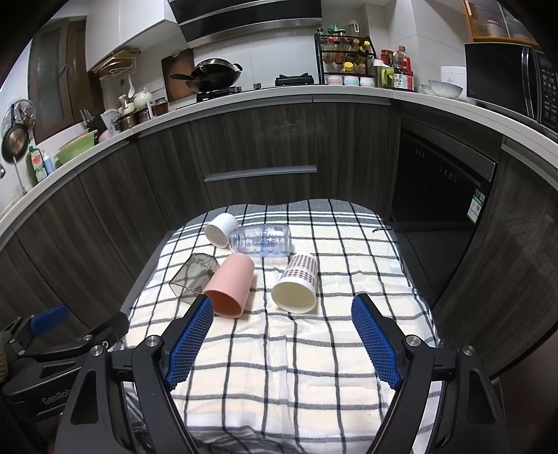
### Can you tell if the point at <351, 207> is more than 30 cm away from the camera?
yes

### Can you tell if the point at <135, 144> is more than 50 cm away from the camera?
yes

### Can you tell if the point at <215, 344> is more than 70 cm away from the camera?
no

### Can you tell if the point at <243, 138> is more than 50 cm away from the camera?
yes

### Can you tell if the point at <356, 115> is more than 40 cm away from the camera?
yes

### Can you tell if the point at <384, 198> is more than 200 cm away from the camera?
no

